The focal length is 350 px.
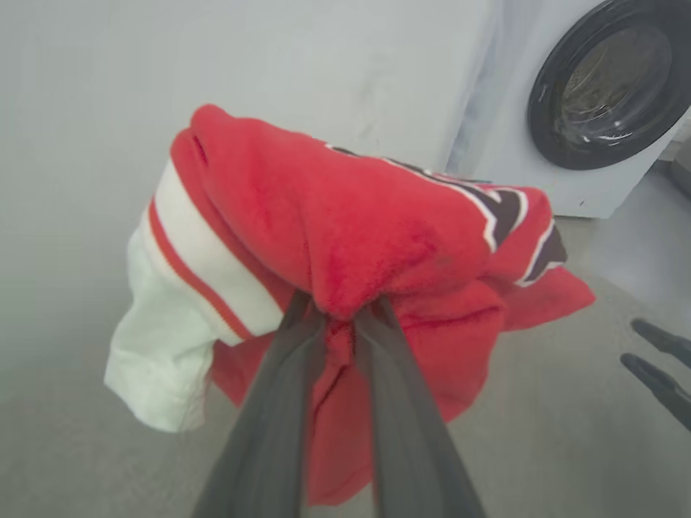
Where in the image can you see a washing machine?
(611, 94)

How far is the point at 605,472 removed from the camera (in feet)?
1.038

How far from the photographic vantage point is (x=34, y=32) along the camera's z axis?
0.288m

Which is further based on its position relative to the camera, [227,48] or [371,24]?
[371,24]

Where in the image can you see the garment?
[358,230]

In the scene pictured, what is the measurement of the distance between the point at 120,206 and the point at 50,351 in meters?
0.219

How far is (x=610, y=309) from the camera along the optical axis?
1.589 ft

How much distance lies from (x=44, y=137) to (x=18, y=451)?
0.280 m

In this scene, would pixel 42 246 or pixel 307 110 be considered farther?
pixel 307 110

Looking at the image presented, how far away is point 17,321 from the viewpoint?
16.07 inches

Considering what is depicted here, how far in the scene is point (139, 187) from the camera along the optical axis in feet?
1.408

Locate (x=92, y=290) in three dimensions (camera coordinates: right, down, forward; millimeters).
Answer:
(-326, 40, 456)

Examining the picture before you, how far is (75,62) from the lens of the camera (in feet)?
1.050

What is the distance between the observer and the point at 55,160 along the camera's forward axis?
352mm

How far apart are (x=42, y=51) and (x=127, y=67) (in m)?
0.072

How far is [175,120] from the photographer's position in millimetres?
416

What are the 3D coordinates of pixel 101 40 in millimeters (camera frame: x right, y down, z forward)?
(-234, -209, 325)

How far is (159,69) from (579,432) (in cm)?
57.9

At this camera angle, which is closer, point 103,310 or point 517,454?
point 517,454
